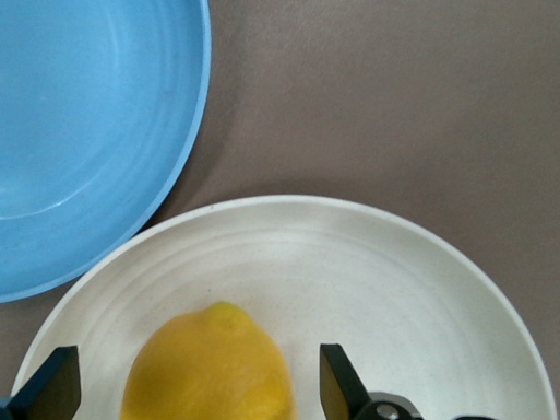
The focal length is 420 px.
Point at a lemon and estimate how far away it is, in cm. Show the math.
Position in the image: (209, 389)
Opposite edges: (128, 381), (290, 381)
Span in pixels = 290 - 128 = 162 px
Physical span: about 5.9 cm
Distance from the camera = focal length * physical span / span in pixels = 420 * 5.9 / 162 = 15.3 cm
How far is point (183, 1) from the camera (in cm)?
16.1
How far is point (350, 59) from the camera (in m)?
0.18
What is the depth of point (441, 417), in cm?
18.9
